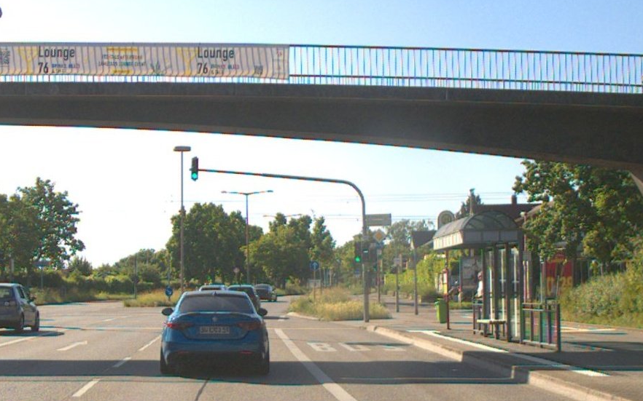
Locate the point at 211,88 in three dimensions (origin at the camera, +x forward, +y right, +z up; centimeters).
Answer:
(2811, -264, 254)

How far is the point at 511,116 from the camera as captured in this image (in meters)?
30.0

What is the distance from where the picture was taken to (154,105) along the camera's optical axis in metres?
29.3

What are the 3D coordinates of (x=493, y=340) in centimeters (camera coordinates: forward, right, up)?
(2642, 380, -297)

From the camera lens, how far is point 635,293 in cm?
3589

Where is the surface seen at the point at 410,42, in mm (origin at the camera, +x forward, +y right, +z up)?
(28673, 2102, 3581)

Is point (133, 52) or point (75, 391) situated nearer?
point (75, 391)

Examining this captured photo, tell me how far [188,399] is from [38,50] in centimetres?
1451

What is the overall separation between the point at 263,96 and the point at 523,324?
26.8 feet

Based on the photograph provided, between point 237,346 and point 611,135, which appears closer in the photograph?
point 237,346

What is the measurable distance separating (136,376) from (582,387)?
7.08 meters

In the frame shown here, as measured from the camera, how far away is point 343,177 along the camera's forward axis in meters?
47.3

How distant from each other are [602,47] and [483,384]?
1350 cm

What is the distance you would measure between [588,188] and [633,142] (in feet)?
37.1

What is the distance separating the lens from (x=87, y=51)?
91.7ft

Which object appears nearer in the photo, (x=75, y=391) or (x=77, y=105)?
(x=75, y=391)

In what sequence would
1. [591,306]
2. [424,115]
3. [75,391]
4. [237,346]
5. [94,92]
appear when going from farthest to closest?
1. [591,306]
2. [424,115]
3. [94,92]
4. [237,346]
5. [75,391]

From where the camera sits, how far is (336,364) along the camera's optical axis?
22076 mm

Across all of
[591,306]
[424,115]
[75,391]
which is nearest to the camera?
[75,391]

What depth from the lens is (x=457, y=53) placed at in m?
28.6

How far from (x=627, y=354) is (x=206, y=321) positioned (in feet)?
25.7

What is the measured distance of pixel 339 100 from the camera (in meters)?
29.7

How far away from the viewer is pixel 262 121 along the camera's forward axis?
29465 millimetres
